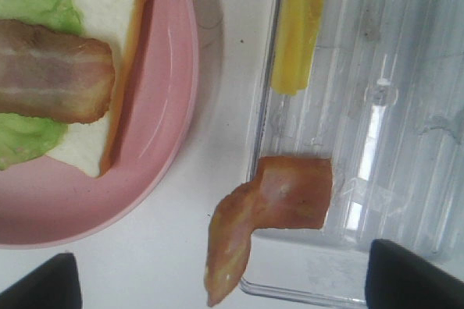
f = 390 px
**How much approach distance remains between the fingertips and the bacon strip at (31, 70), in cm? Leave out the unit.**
9

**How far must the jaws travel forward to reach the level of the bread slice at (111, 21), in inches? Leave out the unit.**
4

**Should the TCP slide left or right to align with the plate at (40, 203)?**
left

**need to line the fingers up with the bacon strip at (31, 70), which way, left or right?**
left

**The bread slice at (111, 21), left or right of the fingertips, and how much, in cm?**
5 left

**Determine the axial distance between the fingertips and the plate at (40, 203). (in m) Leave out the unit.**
0.10

